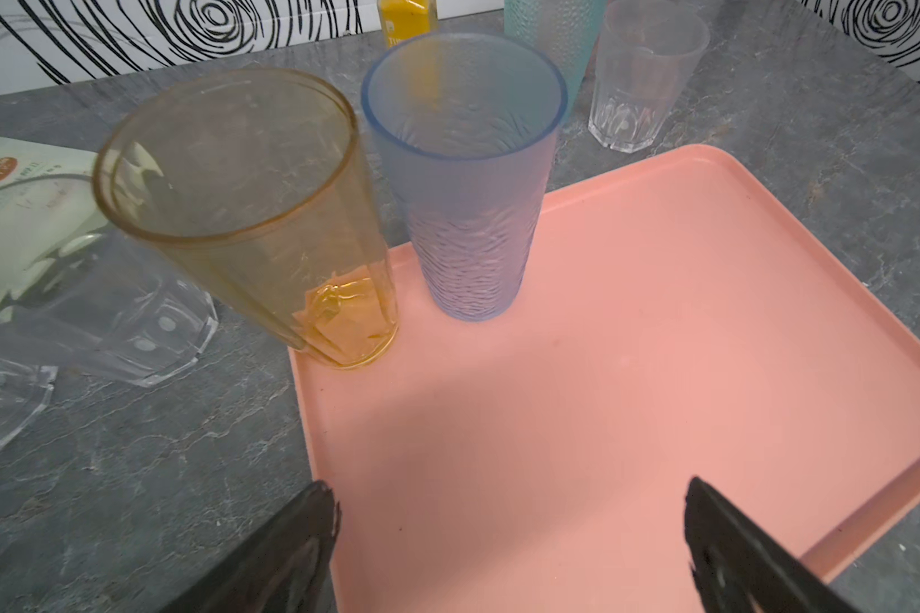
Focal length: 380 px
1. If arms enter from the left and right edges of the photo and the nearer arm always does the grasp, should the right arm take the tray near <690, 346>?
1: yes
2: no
1
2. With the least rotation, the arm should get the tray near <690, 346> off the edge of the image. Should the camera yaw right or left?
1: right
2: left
2
